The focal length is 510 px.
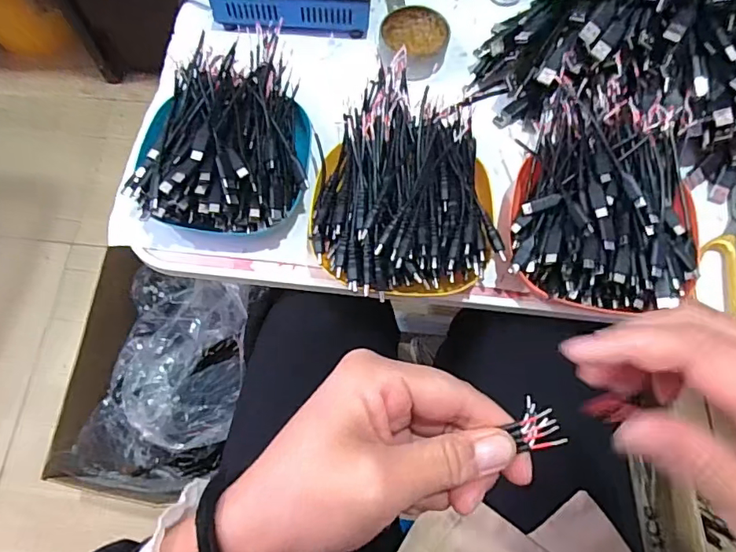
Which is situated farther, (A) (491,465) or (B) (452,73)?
(B) (452,73)

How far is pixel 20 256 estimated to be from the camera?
3.195 ft

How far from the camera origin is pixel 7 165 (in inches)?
42.06

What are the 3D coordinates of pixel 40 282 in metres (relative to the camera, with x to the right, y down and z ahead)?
(-0.627, 0.013, 0.933)

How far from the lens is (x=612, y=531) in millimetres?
390

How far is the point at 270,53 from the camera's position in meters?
0.434

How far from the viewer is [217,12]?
0.479 meters

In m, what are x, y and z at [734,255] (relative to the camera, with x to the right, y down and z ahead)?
(0.283, -0.015, 0.418)

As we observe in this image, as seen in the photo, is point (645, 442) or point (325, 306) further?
point (325, 306)

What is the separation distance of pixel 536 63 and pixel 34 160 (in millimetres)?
1057

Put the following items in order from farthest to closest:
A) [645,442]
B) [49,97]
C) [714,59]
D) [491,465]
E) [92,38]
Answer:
[49,97] → [92,38] → [714,59] → [491,465] → [645,442]

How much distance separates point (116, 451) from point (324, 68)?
585 millimetres

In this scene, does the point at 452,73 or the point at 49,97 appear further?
the point at 49,97

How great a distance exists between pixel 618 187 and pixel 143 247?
0.368m

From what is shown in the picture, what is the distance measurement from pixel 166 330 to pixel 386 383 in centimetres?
48.3

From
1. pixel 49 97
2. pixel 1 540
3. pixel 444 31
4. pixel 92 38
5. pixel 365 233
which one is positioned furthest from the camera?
pixel 49 97

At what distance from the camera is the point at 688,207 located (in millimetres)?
402

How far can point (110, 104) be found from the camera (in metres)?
1.081

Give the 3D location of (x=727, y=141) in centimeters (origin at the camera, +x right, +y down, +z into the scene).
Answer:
(29.3, -11.0, 44.3)

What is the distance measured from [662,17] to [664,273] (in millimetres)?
212

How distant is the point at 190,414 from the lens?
1.829 feet

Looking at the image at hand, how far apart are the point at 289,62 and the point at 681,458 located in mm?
396

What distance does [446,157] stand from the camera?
400mm
